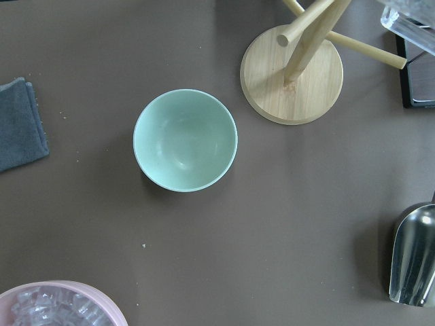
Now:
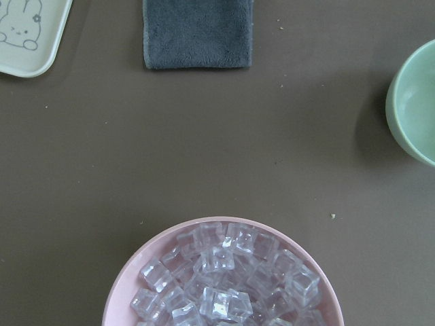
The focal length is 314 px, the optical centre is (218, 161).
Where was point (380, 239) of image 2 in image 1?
[183, 250]
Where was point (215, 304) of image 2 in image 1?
out of view
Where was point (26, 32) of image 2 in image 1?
out of view
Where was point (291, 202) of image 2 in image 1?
[110, 245]
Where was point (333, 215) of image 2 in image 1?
[143, 245]
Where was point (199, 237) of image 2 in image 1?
[20, 302]
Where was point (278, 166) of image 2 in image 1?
[92, 221]
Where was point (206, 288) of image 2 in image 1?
out of view
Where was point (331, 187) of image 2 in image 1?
[136, 224]
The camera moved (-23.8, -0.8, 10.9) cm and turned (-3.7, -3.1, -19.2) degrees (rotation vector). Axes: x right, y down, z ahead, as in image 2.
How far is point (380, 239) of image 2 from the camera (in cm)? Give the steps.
Same point in image 1: (183, 250)
Lens distortion: small
With the camera's turn undone = (183, 250) rotated by (3.7, 3.1, 19.2) degrees = (177, 215)
Shift in x = 177 - 380 = -203 px
Pixels from centre = 177 - 218 = -41 px
Depth = (focal length * move right - pixels from centre * move ahead) / shift = (314 * (-23.8) - (-41) * 10.9) / (-203) = (-7473.2 - (-446.9)) / (-203) = -7026.3 / (-203) = 34.6 cm
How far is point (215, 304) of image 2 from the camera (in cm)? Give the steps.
Same point in image 1: out of view, so can't triangulate
Depth by eye: about 29.9 cm
